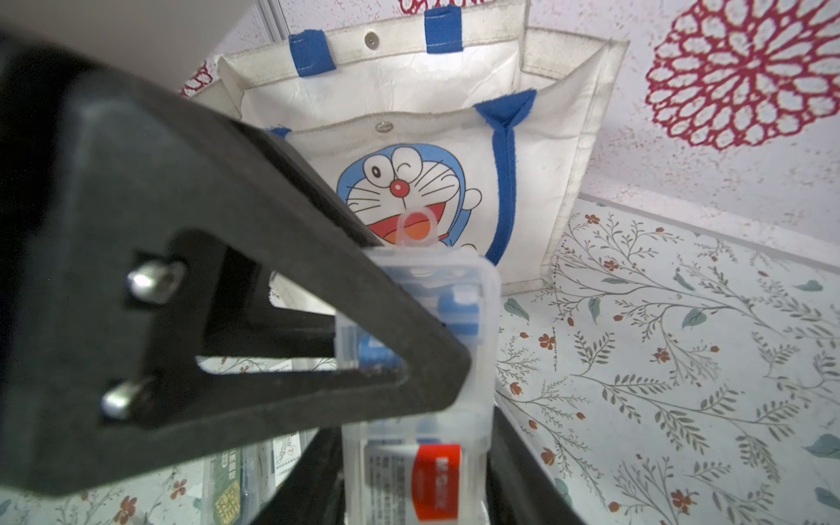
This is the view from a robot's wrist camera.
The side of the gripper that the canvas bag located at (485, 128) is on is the right.
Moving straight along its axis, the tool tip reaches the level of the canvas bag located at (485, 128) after 0.163m.
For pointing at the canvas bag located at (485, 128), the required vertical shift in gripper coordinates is up.
